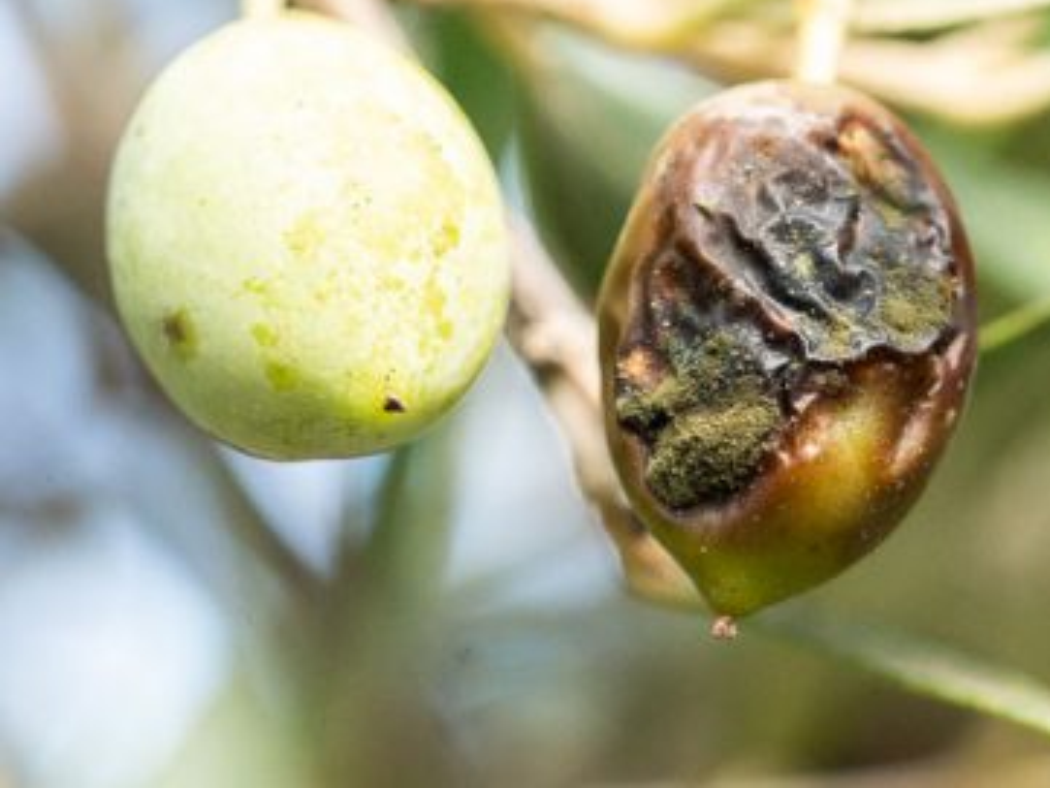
Question: Could you check which is nearer to the camera, the olive leaf near [946, 678] or the yellow-green fruit surface?
Answer: The yellow-green fruit surface.

Question: Give me the range from the camera to the rotten olive fruit near [786, 335].
Answer: About 15.5 centimetres.

Question: need width of the rotten olive fruit near [786, 335]
Answer: About 1.5 centimetres.

Question: 4 centimetres wide hole, the yellow-green fruit surface pass or not
Write 1 for yes and 0 for no.
Answer: 1

Question: What is the distance between the rotten olive fruit near [786, 335] and the olive leaf near [946, 678], measured point to point?
Answer: About 3.4 centimetres.

